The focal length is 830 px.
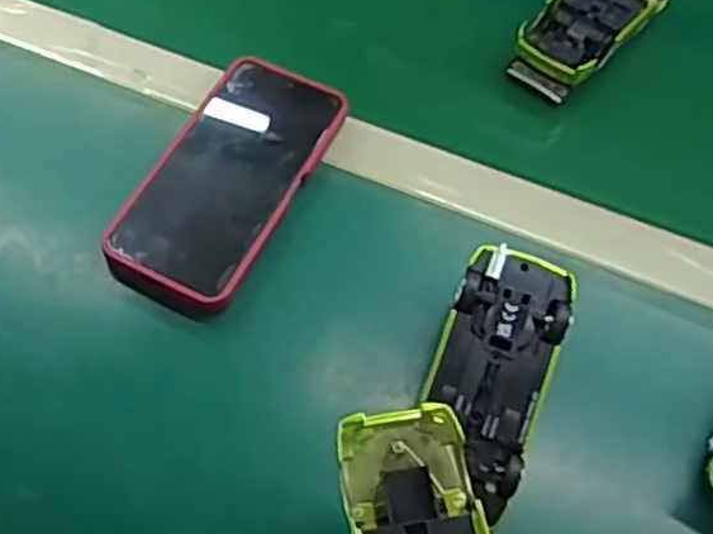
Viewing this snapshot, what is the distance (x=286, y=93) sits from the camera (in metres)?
0.509

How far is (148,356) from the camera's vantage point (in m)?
0.426

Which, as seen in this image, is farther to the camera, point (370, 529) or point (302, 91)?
point (302, 91)

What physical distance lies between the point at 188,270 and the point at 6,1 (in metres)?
0.260

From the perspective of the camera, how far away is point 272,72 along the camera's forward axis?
518 mm

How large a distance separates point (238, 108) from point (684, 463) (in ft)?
0.998

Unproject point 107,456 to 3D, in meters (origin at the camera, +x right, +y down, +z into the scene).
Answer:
(-0.126, 0.095, 0.407)

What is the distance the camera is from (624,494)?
434 mm

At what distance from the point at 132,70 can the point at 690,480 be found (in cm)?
39.3

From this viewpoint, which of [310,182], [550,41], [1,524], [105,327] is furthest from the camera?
[550,41]

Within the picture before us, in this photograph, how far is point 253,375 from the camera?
0.428 meters

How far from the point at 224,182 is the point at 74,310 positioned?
0.112m

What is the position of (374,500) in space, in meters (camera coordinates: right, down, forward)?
(0.006, 0.097, 0.352)

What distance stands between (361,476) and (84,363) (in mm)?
164

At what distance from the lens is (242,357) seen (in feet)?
1.418

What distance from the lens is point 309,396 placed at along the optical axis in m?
0.429

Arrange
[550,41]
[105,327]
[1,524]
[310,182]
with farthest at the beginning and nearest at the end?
[550,41], [310,182], [105,327], [1,524]

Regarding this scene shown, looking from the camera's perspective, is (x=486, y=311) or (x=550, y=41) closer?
(x=486, y=311)

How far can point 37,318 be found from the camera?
430mm

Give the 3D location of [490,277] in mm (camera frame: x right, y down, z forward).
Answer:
(64, 5, 420)

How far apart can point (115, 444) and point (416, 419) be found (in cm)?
15.6

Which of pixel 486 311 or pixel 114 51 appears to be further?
pixel 114 51

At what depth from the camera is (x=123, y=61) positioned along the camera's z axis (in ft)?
1.722
